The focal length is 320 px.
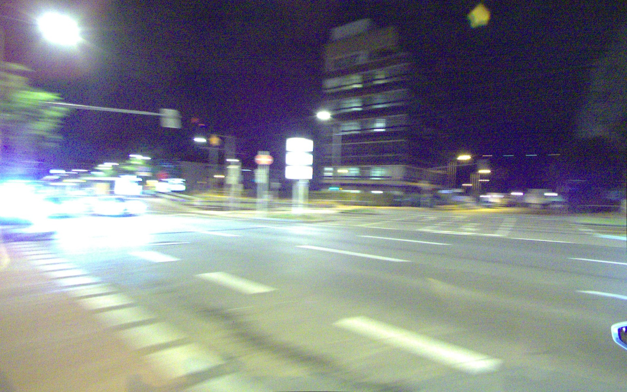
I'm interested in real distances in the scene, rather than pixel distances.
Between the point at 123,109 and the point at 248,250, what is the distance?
13155mm

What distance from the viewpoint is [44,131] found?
2371 centimetres

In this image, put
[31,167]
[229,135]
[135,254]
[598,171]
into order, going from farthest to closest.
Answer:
[598,171]
[229,135]
[31,167]
[135,254]

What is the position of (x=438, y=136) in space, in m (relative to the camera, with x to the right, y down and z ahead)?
(26.11, -12.71, 68.60)

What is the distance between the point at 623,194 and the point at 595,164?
5.19 meters

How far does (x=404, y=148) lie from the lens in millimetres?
49709

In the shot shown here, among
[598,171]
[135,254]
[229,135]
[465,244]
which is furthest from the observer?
[598,171]

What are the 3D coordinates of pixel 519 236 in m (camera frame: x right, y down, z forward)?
(6.74, 1.22, 10.64)

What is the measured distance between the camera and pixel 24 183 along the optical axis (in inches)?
534

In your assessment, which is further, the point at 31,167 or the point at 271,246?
the point at 31,167

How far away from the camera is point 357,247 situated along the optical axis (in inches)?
332

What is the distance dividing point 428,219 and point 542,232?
20.9 feet

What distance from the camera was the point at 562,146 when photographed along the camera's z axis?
39397mm

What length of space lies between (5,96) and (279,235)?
944 inches

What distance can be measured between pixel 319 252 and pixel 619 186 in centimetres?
4809

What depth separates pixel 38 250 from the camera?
7.18m

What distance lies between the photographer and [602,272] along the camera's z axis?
6.05 m

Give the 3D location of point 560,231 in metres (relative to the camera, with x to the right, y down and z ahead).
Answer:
(9.42, 1.22, 12.39)

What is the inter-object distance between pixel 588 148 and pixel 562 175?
12.7 ft

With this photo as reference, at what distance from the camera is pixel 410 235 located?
10916 millimetres

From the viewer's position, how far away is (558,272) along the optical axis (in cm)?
600

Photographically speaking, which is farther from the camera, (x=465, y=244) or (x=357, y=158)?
(x=357, y=158)
